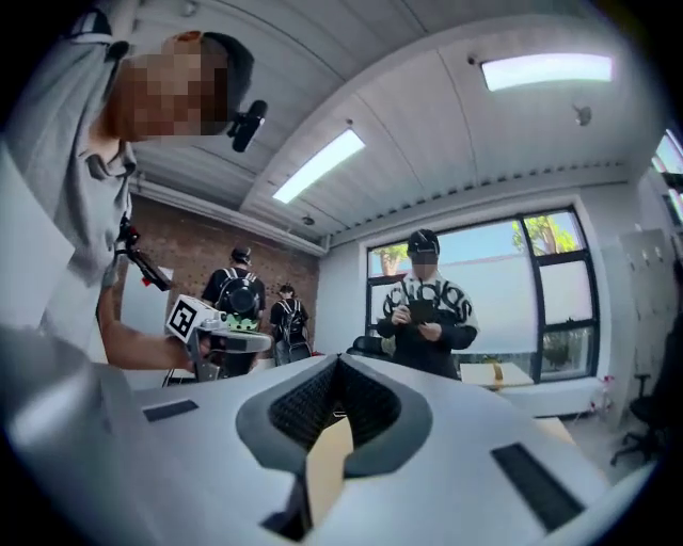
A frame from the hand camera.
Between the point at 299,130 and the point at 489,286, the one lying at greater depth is the point at 489,286.
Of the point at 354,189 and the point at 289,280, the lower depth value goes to the point at 354,189.
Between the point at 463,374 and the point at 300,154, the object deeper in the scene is the point at 300,154.
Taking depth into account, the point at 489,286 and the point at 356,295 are 6.8ft apart.
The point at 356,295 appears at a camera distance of 9.4ft.
